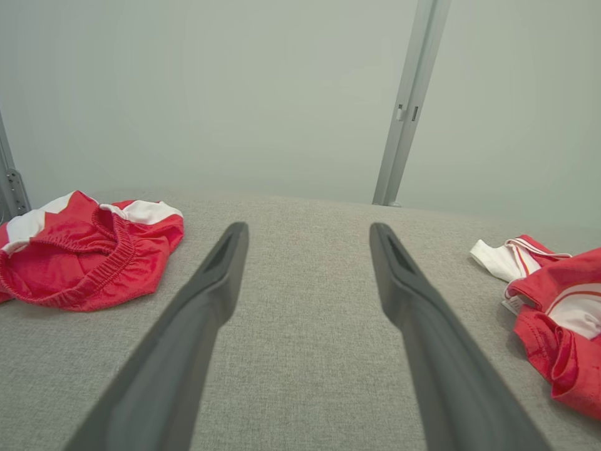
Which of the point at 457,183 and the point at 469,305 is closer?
the point at 469,305

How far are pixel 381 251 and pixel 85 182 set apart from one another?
945 millimetres

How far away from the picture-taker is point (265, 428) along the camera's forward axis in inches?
7.94

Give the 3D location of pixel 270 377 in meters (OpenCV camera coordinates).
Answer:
(-0.022, 0.112, 0.229)

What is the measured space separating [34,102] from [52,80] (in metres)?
0.079

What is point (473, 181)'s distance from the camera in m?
0.828

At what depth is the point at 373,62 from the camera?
0.681 metres

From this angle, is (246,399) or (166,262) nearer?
(246,399)

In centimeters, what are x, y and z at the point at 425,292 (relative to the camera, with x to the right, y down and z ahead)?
(3.1, 1.6, 7.6)

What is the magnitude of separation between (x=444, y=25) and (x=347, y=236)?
574 mm

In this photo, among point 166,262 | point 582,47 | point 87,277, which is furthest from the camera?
point 582,47

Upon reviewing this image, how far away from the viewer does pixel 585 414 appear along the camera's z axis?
8.58 inches

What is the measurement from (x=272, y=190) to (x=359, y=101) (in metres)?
0.313

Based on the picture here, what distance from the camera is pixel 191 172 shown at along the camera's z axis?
0.801 m

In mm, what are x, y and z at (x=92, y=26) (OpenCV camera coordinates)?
(-454, -434, 634)

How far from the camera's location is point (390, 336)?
27.0 cm

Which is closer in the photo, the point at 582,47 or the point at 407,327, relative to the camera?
the point at 407,327

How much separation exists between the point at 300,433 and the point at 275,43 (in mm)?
707

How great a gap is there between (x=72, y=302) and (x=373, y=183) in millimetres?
711

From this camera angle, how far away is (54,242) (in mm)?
266

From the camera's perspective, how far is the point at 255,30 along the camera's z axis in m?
0.646

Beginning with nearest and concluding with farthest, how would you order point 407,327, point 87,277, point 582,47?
point 407,327 → point 87,277 → point 582,47

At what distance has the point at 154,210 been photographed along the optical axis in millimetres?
358
